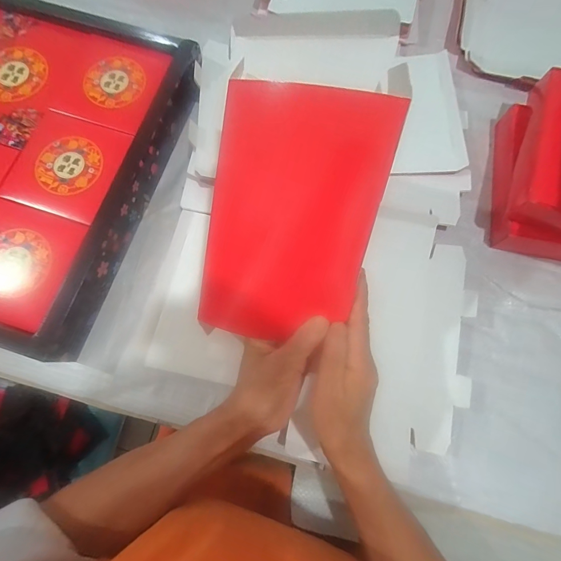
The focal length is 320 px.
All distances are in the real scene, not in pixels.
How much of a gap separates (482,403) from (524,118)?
0.361 metres

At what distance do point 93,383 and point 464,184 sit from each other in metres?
0.520

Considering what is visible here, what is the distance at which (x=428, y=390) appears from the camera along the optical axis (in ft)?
1.147

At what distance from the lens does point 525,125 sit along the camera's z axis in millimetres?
408

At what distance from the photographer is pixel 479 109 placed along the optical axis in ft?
1.541

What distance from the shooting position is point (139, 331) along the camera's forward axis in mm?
374

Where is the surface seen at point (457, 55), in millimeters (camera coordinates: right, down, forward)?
(271, -343, 489)

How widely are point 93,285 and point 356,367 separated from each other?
11.85 inches

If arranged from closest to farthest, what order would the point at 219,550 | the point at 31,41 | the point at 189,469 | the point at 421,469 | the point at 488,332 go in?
the point at 219,550
the point at 189,469
the point at 421,469
the point at 488,332
the point at 31,41

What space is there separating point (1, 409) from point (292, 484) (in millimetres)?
649

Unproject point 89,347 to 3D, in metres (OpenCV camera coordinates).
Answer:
(-0.230, 0.080, 0.386)

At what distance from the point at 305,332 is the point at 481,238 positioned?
309mm

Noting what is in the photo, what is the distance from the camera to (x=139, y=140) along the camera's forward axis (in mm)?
382

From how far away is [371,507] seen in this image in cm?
25.2

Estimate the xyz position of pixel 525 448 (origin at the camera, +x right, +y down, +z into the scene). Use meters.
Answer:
(0.272, 0.186, 0.355)

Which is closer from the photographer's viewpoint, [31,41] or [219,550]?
[219,550]

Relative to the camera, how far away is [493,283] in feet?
1.327

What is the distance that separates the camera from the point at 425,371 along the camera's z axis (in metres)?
0.357

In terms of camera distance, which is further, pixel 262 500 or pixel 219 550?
pixel 262 500

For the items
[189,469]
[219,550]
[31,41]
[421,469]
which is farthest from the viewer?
[31,41]

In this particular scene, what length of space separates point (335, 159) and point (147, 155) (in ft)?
0.820

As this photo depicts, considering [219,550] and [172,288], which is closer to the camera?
[219,550]

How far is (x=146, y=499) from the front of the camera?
0.860 ft
